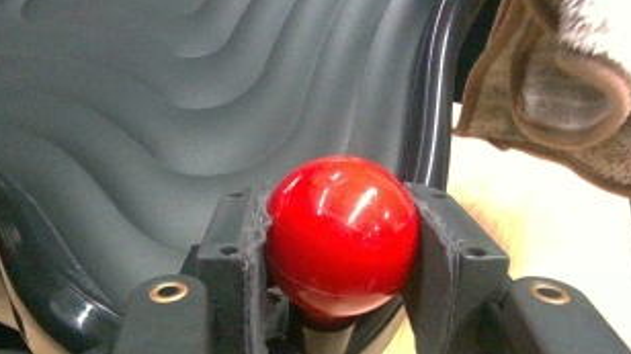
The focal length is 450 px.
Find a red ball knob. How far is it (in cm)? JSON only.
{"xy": [341, 236], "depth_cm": 8.5}
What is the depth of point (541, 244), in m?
0.33
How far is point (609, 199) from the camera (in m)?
0.40
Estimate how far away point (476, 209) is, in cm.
36.0
